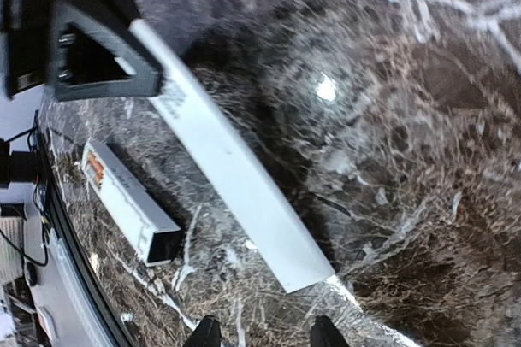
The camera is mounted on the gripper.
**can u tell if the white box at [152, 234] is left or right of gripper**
left

